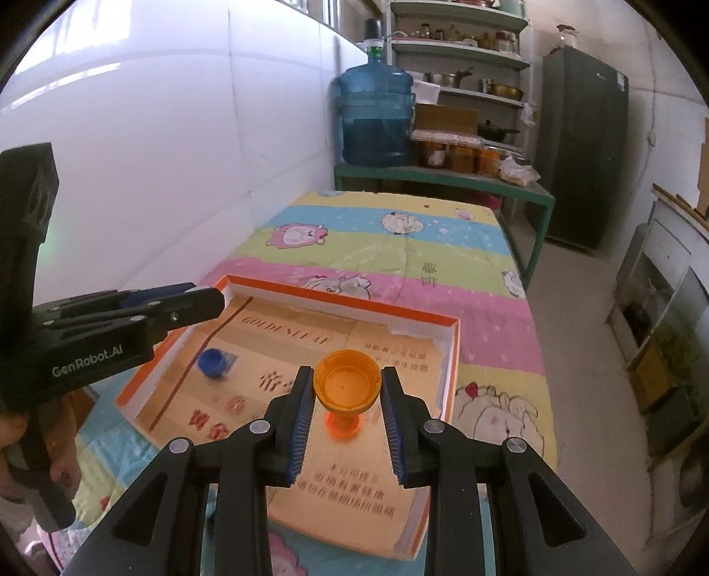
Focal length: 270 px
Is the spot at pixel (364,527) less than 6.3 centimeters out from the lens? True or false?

false

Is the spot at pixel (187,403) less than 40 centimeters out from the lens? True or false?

true

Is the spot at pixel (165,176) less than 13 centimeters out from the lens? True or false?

false

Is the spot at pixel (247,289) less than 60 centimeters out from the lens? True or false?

true

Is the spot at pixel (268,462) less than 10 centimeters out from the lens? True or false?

true

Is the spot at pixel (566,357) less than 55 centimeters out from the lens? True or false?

false

